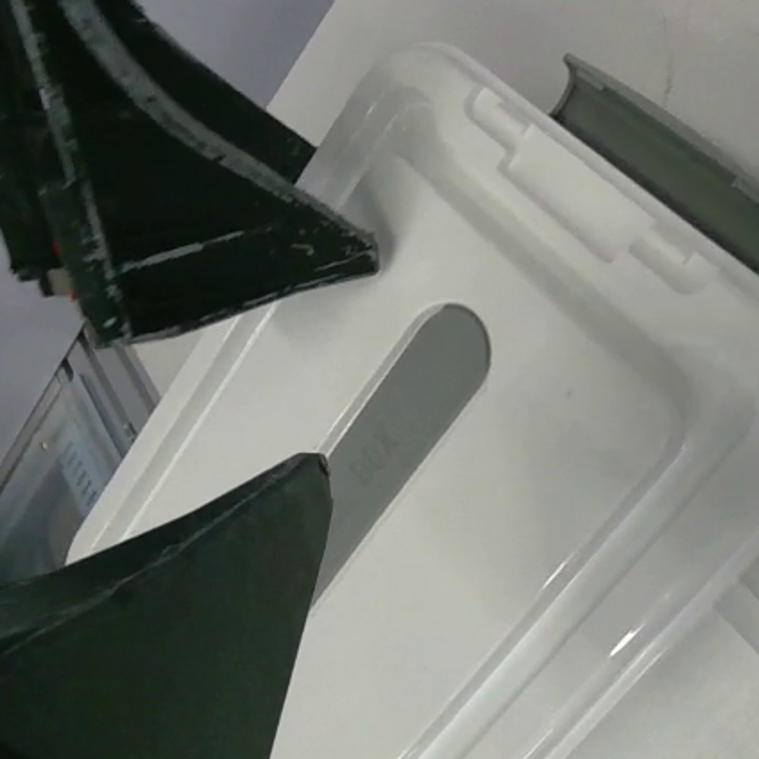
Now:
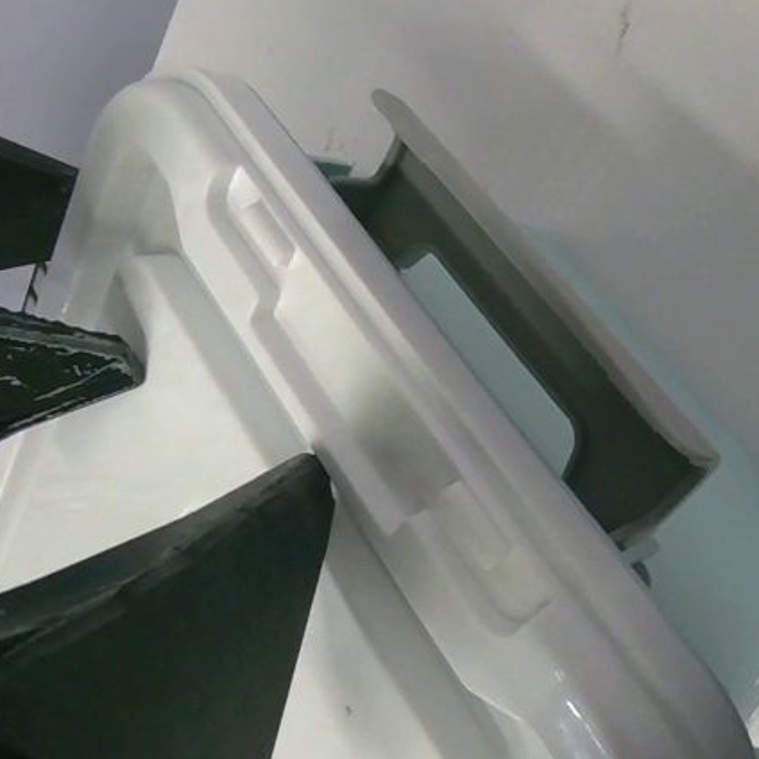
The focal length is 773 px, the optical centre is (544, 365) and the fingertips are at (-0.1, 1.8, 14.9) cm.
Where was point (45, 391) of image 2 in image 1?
[323, 263]
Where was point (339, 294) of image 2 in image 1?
[563, 144]
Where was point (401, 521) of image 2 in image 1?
[612, 261]
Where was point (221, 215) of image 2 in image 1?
[470, 114]
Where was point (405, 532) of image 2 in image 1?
[616, 261]
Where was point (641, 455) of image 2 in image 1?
[753, 228]
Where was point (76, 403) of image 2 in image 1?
[337, 278]
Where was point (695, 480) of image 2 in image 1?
out of view
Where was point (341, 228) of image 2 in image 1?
[554, 118]
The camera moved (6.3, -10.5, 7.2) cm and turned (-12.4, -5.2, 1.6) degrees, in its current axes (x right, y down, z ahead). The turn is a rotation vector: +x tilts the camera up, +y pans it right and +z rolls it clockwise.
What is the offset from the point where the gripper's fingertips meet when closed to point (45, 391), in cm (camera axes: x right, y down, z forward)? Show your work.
Match in image 1: (323, 263)
Lens distortion: small
Without the rotation = (323, 263) rotated by (12.4, 5.2, -1.6) degrees = (383, 95)
Parallax in x = 383 - 45 = 338 px
Pixels from centre = 383 - 544 = -161 px
Depth = (focal length × move right - pixels from centre × move ahead) / parallax = (773 × 6.3 - (-161) × 7.2) / 338 = (4869.9 - (-1159.2)) / 338 = 6029.1 / 338 = 17.8 cm
Right of the camera = (x - centre x) × depth / focal length = (45 - 544) × 17.8 / 773 = -11.5 cm
Down from the camera = (y - centre y) × depth / focal length = (391 - 365) × 17.8 / 773 = 0.6 cm
From the fingertips = (right, down, depth) - fingertips = (-11.5, 0.6, 17.8) - (-0.1, 1.8, 14.9) = (-11.4, -1.2, 2.9) cm
If I closed now, would that point be between the fingertips? no
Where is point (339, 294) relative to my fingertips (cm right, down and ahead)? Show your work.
Match in image 1: (563, 144)
Lens distortion: small
Without the rotation = (563, 144) rotated by (12.4, 5.2, -1.6) degrees = (630, -56)
Parallax in y = -56 - 294 = -350 px
Pixels from centre = -56 - 365 = -421 px
Depth = (focal length × move down - pixels from centre × move ahead) / parallax = (773 × (-10.5) - (-421) × 7.2) / (-350) = (-8116.5 - (-3031.2)) / (-350) = -5085.3 / (-350) = 14.5 cm
Right of the camera = (x - centre x) × depth / focal length = (339 - 544) × 14.5 / 773 = -3.8 cm
Down from the camera = (y - centre y) × depth / focal length = (294 - 365) × 14.5 / 773 = -1.3 cm
From the fingertips = (right, down, depth) - fingertips = (-3.8, -1.3, 14.5) - (-0.1, 1.8, 14.9) = (-3.7, -3.1, -0.4) cm
If I closed now, would that point be between the fingertips? no
